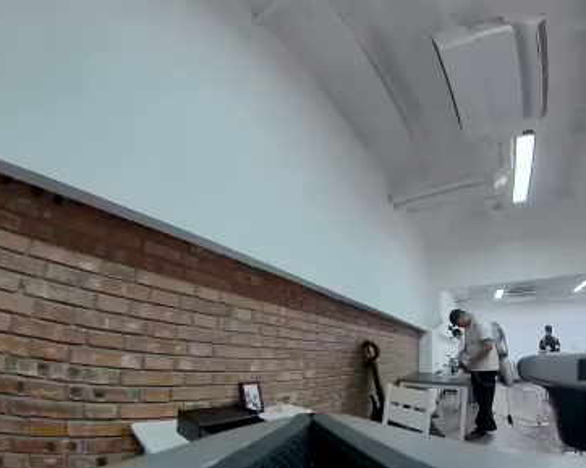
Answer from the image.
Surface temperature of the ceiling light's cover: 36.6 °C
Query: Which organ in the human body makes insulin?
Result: The pancreas
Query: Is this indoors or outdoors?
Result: Indoors, in a large room
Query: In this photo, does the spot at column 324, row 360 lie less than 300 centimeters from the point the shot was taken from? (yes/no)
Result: yes
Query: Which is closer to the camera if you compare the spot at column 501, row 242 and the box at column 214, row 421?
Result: the box at column 214, row 421
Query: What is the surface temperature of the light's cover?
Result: The light's cover has a surface temperature of 36.6 °C.
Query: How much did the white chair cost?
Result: I can't tell the chair's price from the photo.
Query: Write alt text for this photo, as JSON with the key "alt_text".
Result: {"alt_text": "A room with a brick and white wall, where a person in a light top and dark trousers stands by a table."}
